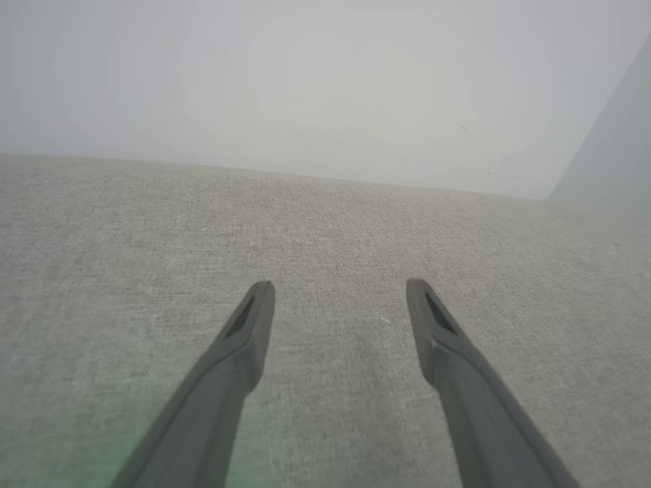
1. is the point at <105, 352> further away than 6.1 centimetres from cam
yes
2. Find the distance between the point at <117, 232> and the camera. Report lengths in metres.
It's roughly 0.174 metres from the lens.
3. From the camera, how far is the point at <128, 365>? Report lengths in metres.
Roughly 0.120 metres from the viewpoint.
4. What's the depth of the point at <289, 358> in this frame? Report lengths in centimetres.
I'd estimate 12.7 centimetres.
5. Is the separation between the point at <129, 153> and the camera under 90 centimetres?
yes
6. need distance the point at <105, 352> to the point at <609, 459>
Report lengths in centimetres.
Just about 18.4 centimetres.
